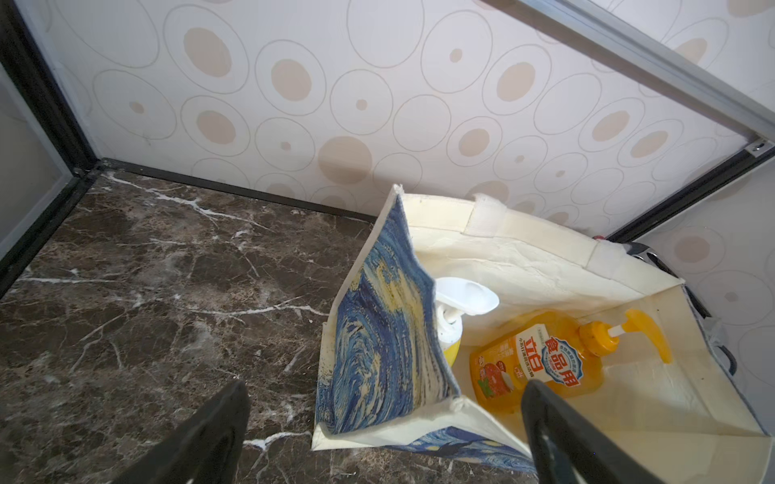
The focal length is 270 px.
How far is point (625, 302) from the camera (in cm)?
33.0
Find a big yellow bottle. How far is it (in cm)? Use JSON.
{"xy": [555, 348], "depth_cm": 34.2}
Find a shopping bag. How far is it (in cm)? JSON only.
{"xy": [674, 412], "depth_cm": 28.3}
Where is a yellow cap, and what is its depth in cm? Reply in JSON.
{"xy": [601, 343], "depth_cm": 31.3}
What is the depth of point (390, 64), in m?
0.405
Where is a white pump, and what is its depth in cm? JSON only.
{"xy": [464, 296], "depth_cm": 19.2}
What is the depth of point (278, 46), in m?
0.377
